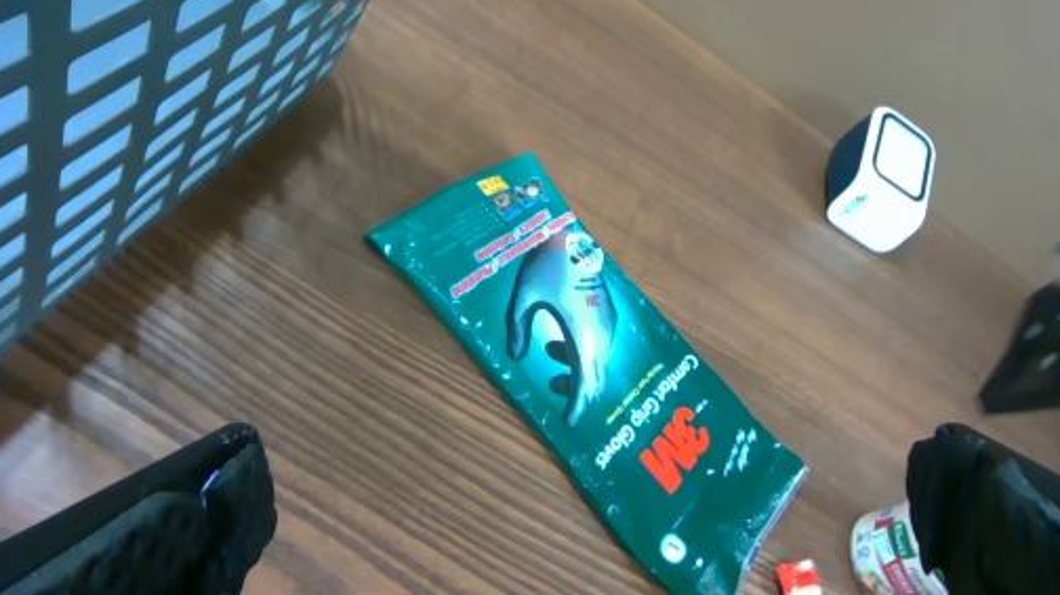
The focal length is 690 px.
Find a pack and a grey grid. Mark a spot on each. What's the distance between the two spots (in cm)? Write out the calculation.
Pack: at (686, 476), depth ≈ 41.0 cm
Grey grid: at (83, 177), depth ≈ 23.1 cm
Offset across the image ≈ 28.4 cm
Depth offset = 41.0 − 23.1 = 17.9 cm
Total distance = √(offset across the image² + depth offset²) = √(28.4² + 17.9²) = 33.6 cm
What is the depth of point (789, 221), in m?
0.652
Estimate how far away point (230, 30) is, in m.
0.255
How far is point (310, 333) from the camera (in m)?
0.352
